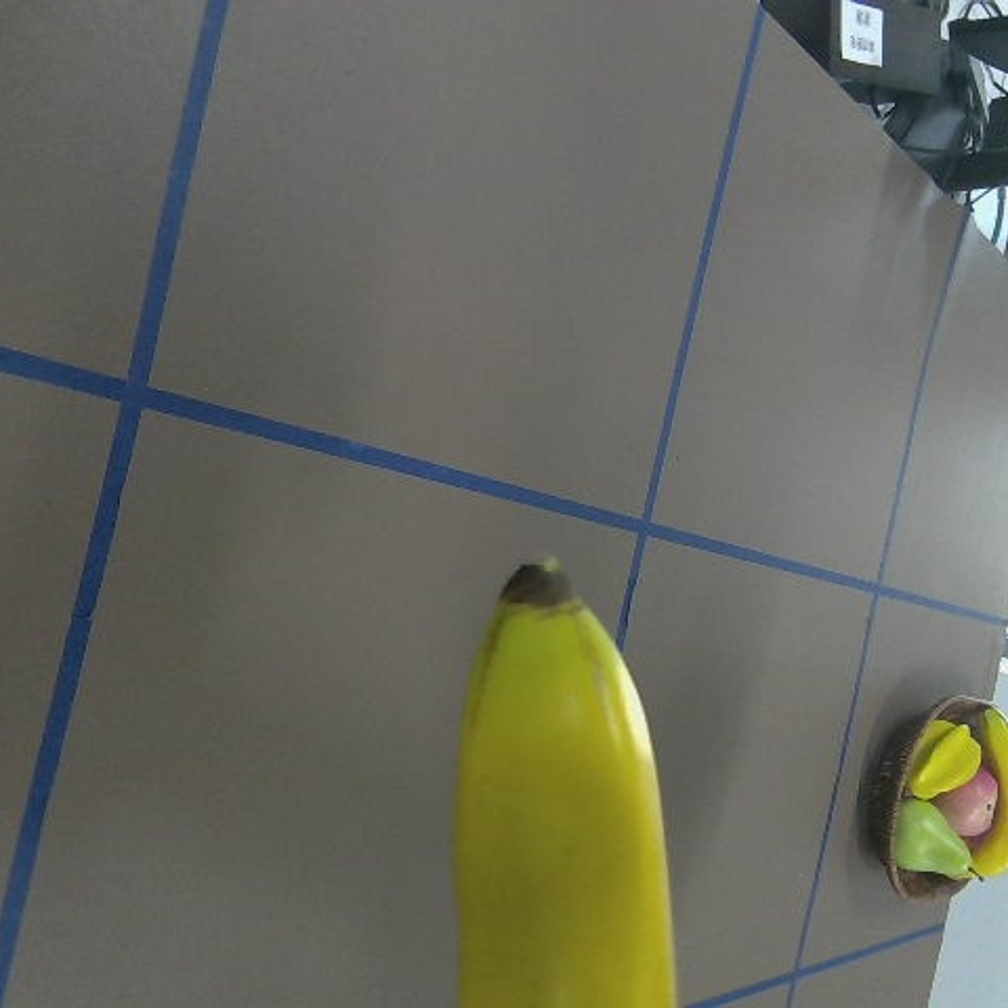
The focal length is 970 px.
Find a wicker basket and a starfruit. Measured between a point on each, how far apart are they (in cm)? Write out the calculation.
Wicker basket: pixel (922, 887), depth ≈ 109.7 cm
Starfruit: pixel (946, 761), depth ≈ 102.3 cm
Difference in the image plane ≈ 16.2 cm
Depth difference = 109.7 - 102.3 = 7.4 cm
Straight-line distance = √(difference in the image plane² + depth difference²) = √(16.2² + 7.4²) = 17.8 cm
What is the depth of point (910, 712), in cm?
108.9
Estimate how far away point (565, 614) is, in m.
0.17
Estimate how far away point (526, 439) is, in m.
0.62
